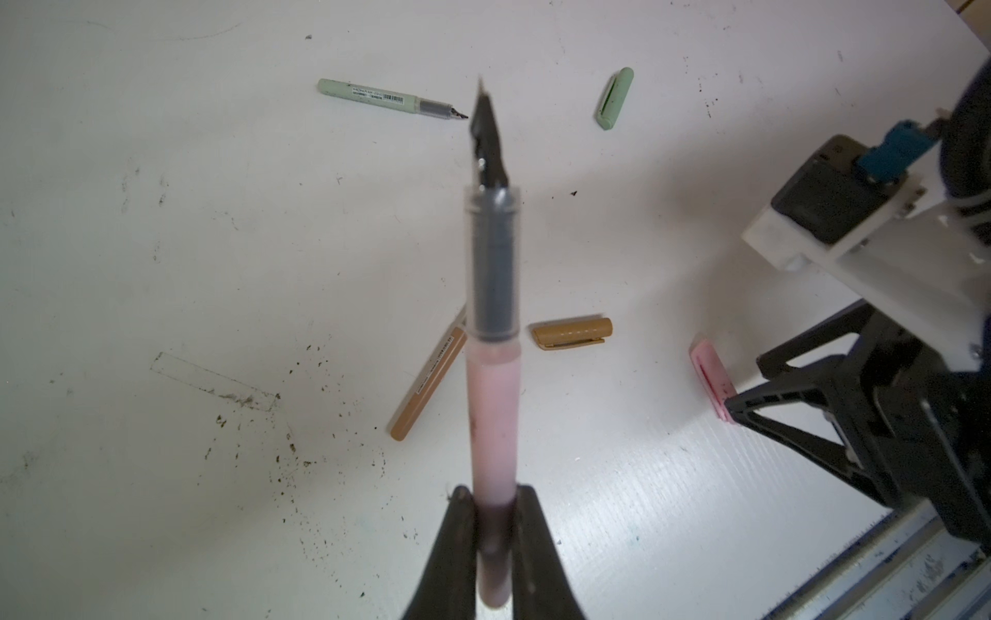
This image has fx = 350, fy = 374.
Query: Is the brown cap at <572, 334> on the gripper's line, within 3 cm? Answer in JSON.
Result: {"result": false}
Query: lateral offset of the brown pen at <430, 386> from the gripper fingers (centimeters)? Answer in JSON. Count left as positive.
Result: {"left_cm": 4.4}
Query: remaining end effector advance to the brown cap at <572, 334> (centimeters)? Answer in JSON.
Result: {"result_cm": 14.9}
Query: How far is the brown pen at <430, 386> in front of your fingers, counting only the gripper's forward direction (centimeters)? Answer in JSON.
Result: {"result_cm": 12.4}
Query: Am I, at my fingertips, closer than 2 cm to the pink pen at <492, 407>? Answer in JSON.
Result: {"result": false}
